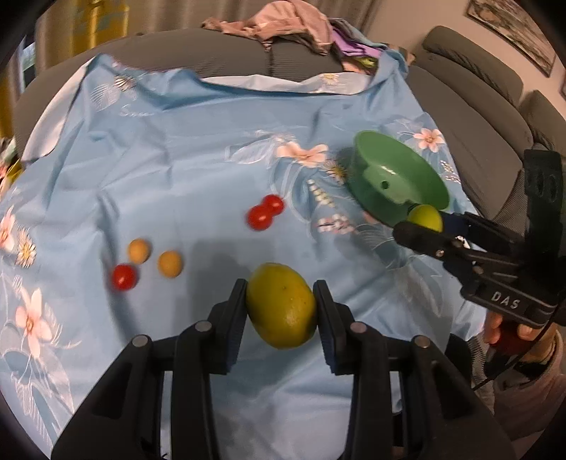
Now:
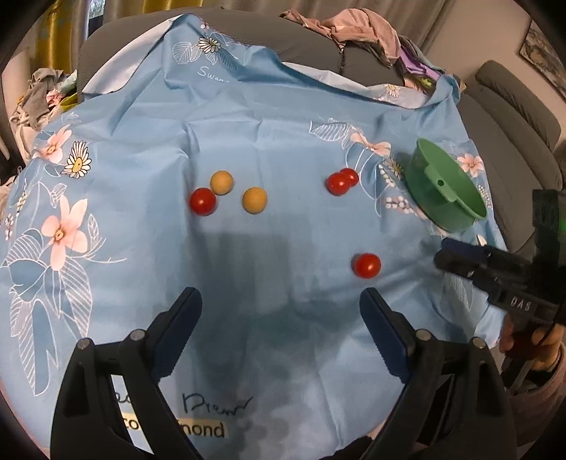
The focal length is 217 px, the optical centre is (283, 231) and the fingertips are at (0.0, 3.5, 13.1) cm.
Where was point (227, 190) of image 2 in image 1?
[145, 257]
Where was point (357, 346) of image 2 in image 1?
[293, 399]
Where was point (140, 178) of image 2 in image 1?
[72, 262]
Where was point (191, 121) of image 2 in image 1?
[106, 185]
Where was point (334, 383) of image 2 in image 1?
[283, 440]
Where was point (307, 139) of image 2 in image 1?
[226, 169]
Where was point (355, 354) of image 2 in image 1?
[293, 406]
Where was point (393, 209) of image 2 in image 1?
[327, 232]
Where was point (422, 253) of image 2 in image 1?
[366, 273]
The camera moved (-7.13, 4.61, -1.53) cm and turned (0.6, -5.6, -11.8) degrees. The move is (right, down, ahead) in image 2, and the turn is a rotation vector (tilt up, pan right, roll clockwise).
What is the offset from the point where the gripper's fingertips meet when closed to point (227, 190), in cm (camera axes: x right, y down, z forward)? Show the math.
Same point in image 1: (145, 257)
Lens distortion: too large to triangulate
Estimated depth: about 22.6 cm
Right of the camera: about -6.0 cm
Down from the camera: about -4.4 cm
Offset = (right, down, depth) - fingertips = (-6.0, -4.4, 22.6) - (0.0, 3.5, 13.1) = (-6.0, -7.9, 9.5) cm
If I closed now, would that point be between the fingertips? no
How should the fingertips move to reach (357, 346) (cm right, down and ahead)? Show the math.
Same point in image 1: (293, 399)
Lens distortion: too large to triangulate
Estimated depth: about 16.0 cm
Right of the camera: about 6.4 cm
Down from the camera: about 9.9 cm
Offset = (right, down, depth) - fingertips = (6.4, 9.9, 16.0) - (0.0, 3.5, 13.1) = (6.4, 6.4, 2.9) cm
If I closed now, would that point be between the fingertips? no
